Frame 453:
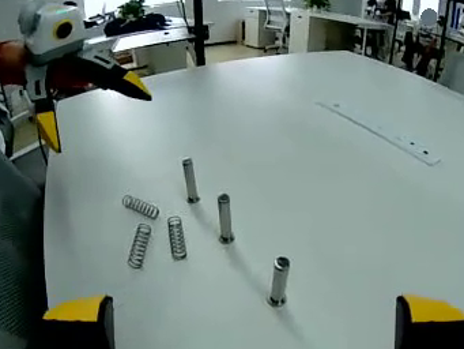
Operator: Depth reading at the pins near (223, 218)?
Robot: 282 mm.
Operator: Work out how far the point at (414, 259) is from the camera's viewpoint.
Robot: 259 mm.
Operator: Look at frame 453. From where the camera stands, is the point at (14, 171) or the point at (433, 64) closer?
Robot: The point at (14, 171).
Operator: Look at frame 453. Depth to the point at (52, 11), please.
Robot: 248 mm.
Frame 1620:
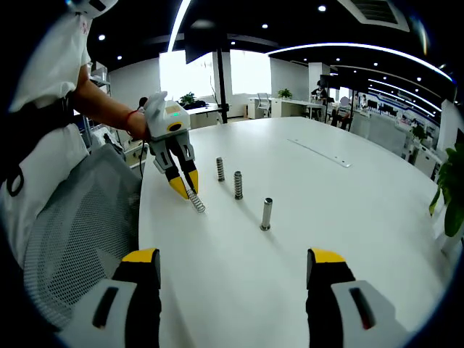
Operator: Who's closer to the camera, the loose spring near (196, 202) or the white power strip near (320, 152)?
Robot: The loose spring.
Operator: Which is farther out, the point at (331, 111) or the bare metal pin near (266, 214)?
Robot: The point at (331, 111).
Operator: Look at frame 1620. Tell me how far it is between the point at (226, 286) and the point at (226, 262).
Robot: 37 mm.
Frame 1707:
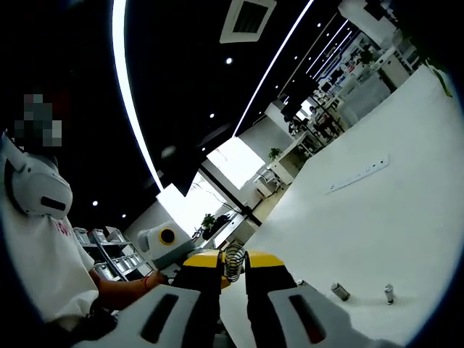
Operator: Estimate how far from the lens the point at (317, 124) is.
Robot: 3987 mm.
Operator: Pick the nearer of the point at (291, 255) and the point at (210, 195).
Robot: The point at (291, 255).
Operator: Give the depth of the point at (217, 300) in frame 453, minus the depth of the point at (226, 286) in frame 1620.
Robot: 87 mm.
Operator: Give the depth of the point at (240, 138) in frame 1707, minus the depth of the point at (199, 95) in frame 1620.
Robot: 1552 mm.
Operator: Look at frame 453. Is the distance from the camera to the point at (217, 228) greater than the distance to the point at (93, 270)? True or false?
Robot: True.
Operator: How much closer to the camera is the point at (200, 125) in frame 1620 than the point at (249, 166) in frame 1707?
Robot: 2553 mm.
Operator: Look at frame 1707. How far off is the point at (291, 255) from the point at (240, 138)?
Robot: 5438 mm.
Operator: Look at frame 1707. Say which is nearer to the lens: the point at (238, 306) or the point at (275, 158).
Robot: The point at (238, 306).
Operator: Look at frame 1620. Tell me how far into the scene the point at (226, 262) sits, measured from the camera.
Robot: 189 mm.
